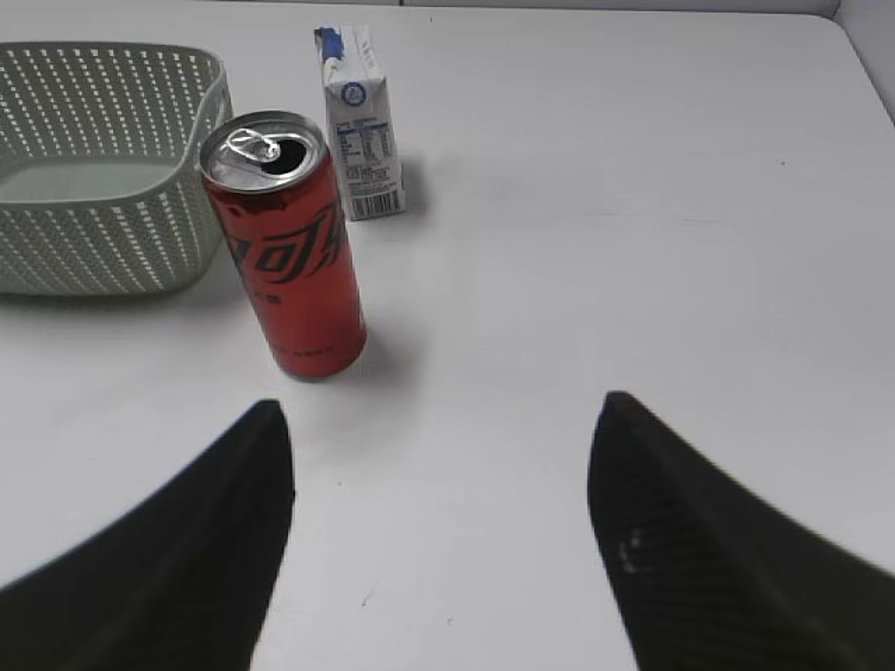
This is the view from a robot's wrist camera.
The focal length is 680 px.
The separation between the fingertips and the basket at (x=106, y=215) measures 29.8 centimeters.
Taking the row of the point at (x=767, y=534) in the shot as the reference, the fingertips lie above it.
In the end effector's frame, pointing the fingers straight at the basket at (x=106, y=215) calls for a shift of 16.7 centimeters to the left and 2.9 centimeters down.
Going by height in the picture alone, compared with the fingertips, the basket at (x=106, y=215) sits higher.
